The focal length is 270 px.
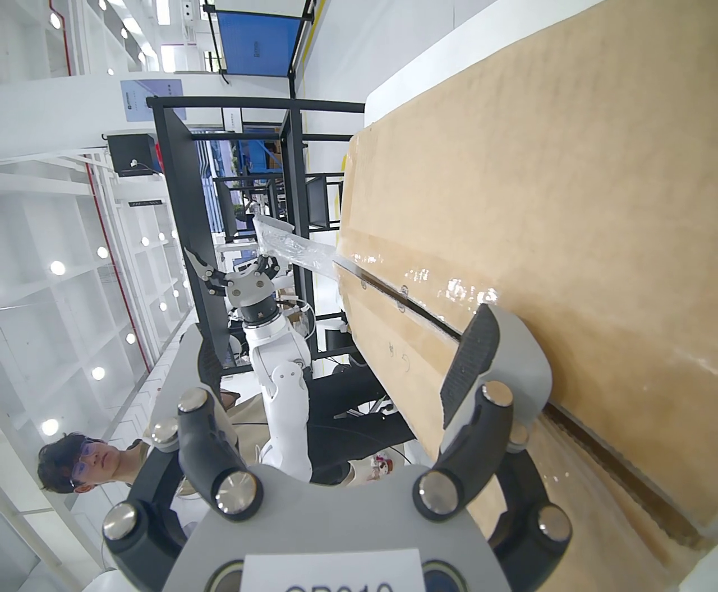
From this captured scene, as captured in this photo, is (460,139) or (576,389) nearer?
(576,389)

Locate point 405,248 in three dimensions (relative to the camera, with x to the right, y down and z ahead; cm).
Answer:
(3.5, -2.8, 16.6)

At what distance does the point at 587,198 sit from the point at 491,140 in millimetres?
46

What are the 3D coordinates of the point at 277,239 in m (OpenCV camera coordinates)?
(-0.105, -0.083, 0.407)

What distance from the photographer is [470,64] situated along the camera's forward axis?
308 millimetres

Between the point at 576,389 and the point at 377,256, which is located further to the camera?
the point at 377,256

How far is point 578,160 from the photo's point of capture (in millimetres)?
75

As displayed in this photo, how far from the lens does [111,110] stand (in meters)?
2.579

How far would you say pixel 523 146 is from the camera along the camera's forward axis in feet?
0.296

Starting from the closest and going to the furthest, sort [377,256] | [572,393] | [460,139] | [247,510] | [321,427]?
[247,510], [572,393], [460,139], [377,256], [321,427]

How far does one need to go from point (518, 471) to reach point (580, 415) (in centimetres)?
2.8

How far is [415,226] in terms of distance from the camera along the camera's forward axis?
0.156 m

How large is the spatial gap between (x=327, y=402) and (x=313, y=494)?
3.172ft

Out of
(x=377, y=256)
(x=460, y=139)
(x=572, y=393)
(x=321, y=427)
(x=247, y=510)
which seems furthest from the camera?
(x=321, y=427)

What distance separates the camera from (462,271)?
0.123 meters

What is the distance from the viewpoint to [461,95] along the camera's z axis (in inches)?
4.70

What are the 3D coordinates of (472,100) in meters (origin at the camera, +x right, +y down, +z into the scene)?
(0.054, -0.084, 0.111)

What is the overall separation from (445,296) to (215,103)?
2.437 ft

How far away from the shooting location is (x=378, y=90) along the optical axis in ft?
1.767

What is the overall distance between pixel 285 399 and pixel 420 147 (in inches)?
17.49

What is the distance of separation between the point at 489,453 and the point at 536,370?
27 millimetres

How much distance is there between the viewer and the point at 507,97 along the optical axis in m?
0.097

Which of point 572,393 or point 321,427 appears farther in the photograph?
point 321,427
